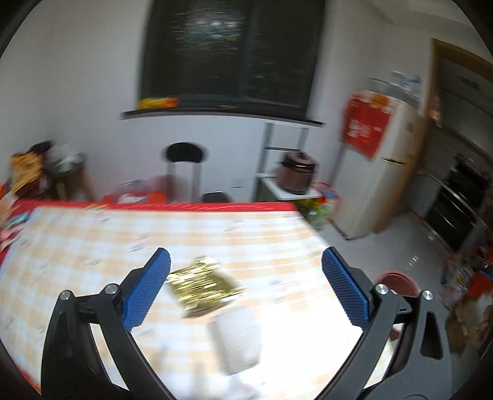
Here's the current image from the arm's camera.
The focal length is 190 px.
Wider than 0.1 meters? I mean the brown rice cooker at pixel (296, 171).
Yes.
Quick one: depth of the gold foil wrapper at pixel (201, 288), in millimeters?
347 millimeters.
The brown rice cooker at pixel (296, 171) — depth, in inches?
49.2 inches.
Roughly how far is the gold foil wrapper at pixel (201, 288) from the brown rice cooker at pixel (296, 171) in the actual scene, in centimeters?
106.4 centimeters.
